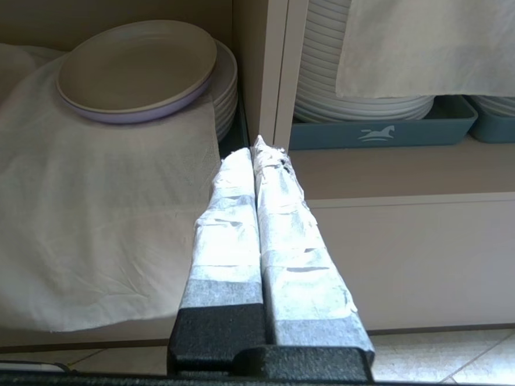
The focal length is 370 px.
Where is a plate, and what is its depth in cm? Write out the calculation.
Pixel: (136, 70)
Opposite edges: (60, 70), (214, 64)
Apparent size = sqrt((214 - 60)**2 + (70 - 64)**2) = 154 px
Actual size ~ 18.3 cm
Distance = focal length * actual size / apparent size = 370 * 18.3 / 154 = 44.0 cm
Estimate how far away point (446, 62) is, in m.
0.405
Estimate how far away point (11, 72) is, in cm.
47.5
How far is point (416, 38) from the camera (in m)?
0.384
